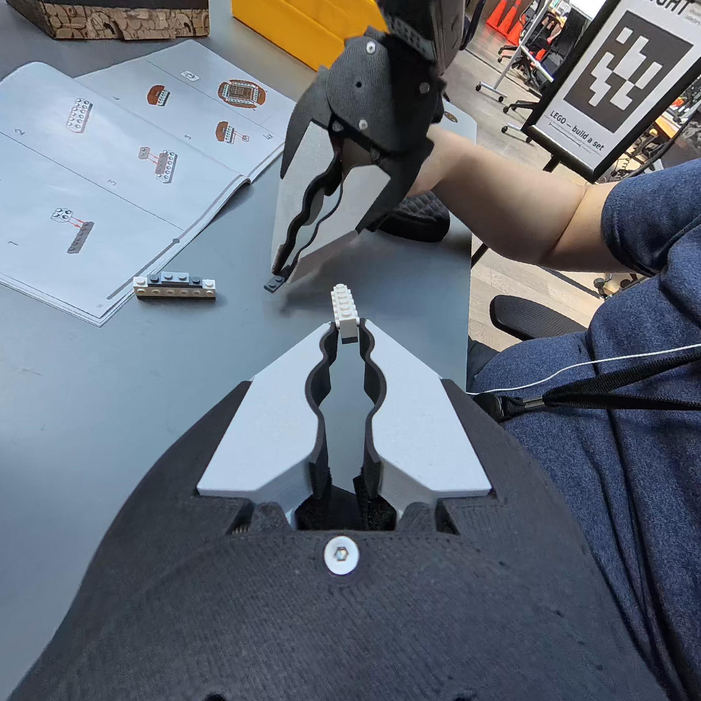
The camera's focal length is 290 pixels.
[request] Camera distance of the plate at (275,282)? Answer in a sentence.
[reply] The plate at (275,282) sits about 218 millimeters away.
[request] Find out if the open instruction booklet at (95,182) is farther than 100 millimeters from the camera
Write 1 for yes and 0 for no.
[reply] 1
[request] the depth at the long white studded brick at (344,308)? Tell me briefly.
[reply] Roughly 143 millimeters from the viewpoint.
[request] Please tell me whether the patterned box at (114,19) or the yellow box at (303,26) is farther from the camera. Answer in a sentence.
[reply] The yellow box is more distant.
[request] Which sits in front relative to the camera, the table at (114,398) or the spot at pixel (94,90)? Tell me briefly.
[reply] The table at (114,398), by the look of it.
